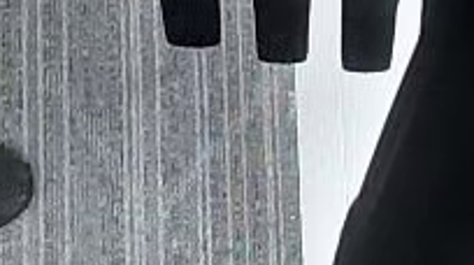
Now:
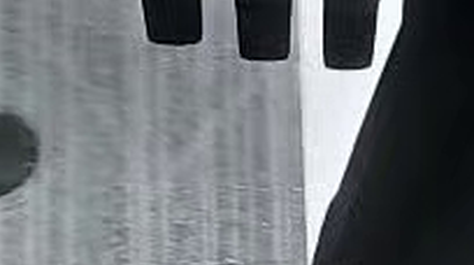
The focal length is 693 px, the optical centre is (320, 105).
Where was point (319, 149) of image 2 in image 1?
[316, 179]
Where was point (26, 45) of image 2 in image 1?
[22, 77]
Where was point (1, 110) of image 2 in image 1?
out of view
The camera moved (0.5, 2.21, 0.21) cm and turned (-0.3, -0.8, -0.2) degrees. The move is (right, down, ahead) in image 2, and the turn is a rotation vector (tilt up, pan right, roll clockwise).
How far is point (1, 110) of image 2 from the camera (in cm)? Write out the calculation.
In image 1: out of view, so can't triangulate
Depth by eye ≈ 56.4 cm
